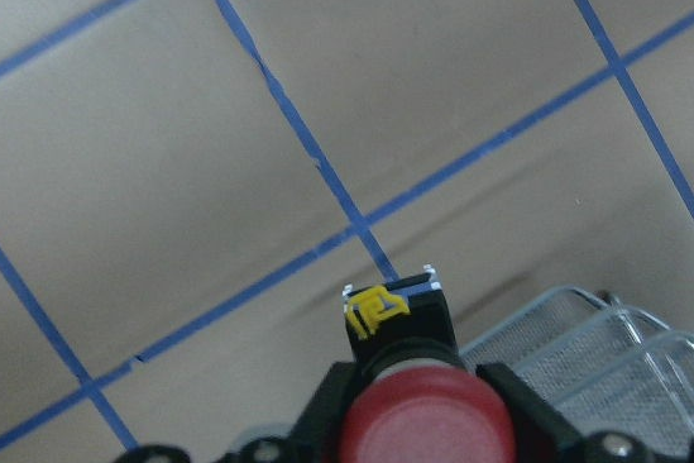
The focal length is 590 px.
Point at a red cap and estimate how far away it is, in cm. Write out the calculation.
Location: (431, 425)
Opposite edges: (343, 425), (511, 425)
Apparent size = 511 - 343 = 168 px
True size ≈ 3.7 cm
Depth = focal length · true size / apparent size = 590 · 3.7 / 168 = 13.0 cm
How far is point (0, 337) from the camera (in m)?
0.440
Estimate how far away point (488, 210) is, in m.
0.466
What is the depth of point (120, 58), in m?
0.434
